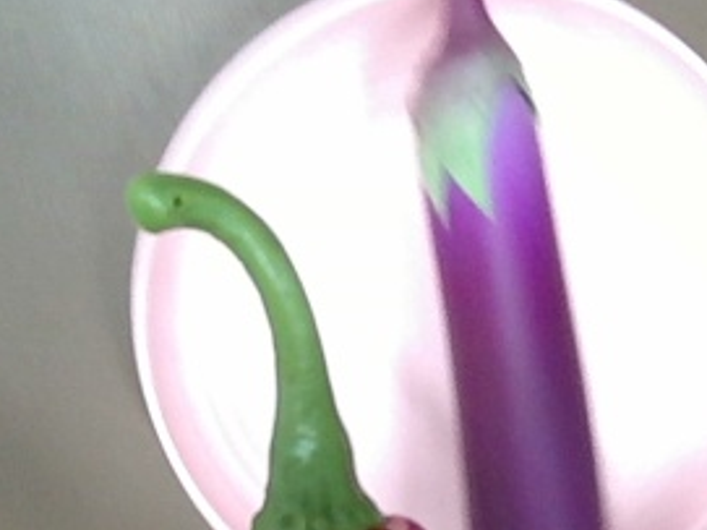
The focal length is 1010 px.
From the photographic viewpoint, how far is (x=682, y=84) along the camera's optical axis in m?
0.298

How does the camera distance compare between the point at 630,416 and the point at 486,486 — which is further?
the point at 630,416

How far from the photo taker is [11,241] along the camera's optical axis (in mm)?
317

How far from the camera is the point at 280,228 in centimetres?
31.3

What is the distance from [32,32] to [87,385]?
0.350 feet

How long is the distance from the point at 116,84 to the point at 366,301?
0.100 m

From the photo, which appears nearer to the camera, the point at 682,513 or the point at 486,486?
the point at 486,486

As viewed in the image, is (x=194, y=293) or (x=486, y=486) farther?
(x=194, y=293)

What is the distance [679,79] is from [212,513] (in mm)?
187

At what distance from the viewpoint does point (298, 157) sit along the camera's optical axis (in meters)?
0.311

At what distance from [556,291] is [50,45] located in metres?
0.168

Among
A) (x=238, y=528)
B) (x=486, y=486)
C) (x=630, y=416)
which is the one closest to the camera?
(x=486, y=486)

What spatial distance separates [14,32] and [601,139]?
180 millimetres

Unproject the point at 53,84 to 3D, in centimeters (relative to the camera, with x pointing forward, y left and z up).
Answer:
(31.6, 8.9, 5.3)

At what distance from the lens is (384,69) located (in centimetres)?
31.0

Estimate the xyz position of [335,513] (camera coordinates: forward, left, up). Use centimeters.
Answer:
(13.2, 0.2, -3.3)

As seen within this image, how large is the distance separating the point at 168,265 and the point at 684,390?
0.165 meters

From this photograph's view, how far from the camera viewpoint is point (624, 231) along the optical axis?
318 mm

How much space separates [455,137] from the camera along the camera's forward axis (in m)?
0.272

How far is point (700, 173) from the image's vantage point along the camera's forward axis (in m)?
0.307

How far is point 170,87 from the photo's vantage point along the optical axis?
317mm

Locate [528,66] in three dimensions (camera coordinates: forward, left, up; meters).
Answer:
(0.311, -0.053, 0.059)

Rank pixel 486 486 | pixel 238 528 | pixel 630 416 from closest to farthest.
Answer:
pixel 486 486 → pixel 238 528 → pixel 630 416
